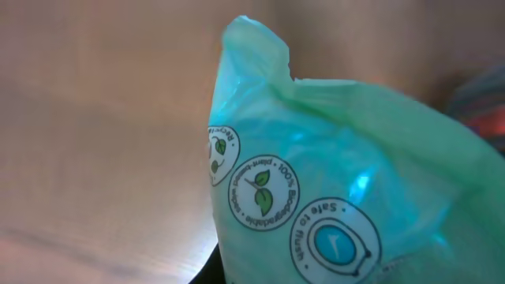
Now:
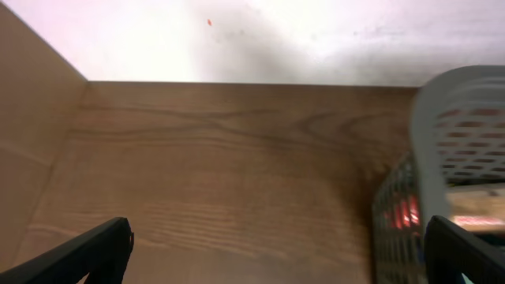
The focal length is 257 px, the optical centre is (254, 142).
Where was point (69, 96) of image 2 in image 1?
out of view
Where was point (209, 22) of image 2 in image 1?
out of view
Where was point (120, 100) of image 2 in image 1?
out of view
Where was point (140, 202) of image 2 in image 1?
[123, 67]
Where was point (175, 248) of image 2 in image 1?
[168, 130]
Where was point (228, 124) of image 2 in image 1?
out of view
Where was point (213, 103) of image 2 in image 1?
out of view
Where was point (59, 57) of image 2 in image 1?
out of view
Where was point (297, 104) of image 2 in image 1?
out of view
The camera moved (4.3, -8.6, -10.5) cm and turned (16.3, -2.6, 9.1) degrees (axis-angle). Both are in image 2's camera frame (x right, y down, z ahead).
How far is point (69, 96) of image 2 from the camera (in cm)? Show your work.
Match in image 1: out of view, so can't triangulate
Depth by eye ≈ 57.6 cm
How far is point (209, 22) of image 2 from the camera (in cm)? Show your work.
Match in image 1: out of view, so can't triangulate
Depth by eye ≈ 43.1 cm
